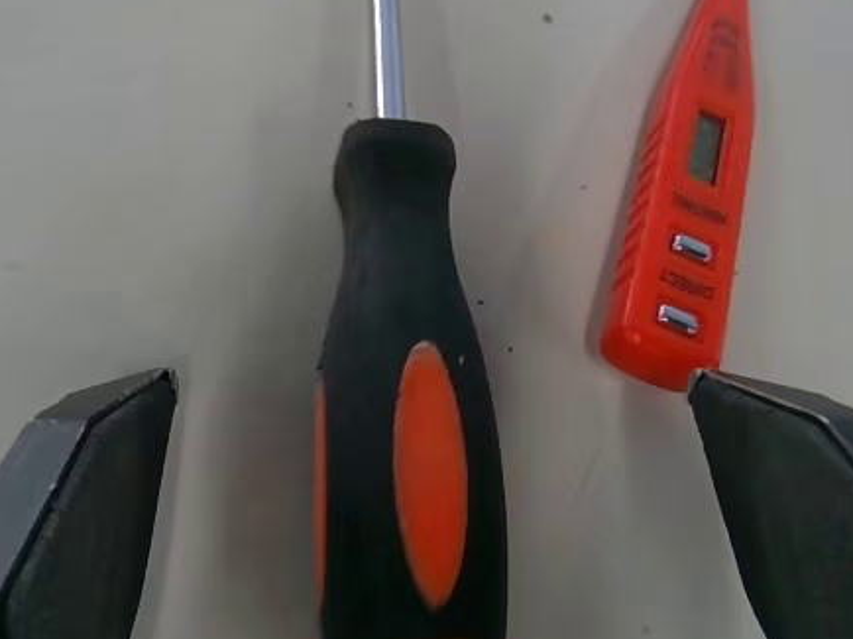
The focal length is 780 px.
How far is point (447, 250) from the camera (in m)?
0.102
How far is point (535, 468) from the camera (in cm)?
10.9
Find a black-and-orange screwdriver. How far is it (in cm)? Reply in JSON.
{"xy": [409, 492], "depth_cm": 8.6}
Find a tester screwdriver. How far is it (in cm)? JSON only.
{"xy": [681, 215], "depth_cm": 11.7}
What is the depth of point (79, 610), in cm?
6.9
